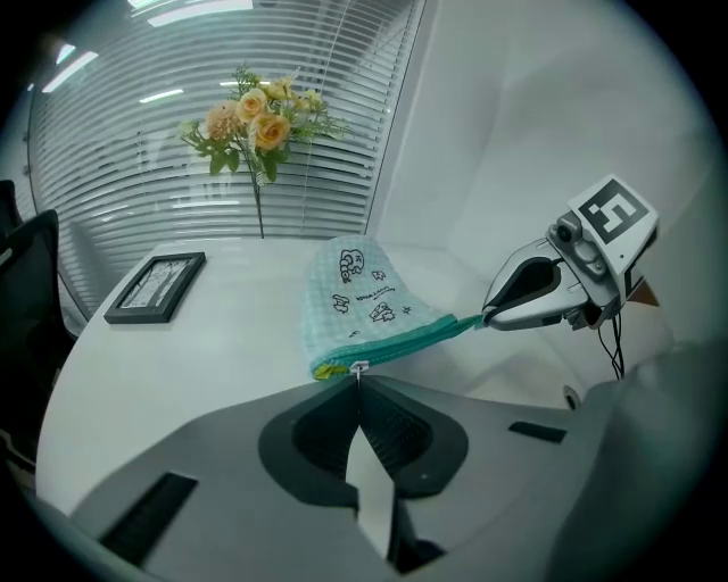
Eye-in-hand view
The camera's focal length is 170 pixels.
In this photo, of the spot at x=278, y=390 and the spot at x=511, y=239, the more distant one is the spot at x=511, y=239.
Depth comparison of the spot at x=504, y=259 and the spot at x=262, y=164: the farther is the spot at x=504, y=259.
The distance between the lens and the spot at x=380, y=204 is 16 inches.
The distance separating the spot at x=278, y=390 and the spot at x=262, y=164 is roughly 10 inches.
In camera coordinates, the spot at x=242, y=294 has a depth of 8 inches.
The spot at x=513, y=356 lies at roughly 9 inches from the camera.
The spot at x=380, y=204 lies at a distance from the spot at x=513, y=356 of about 17 inches.
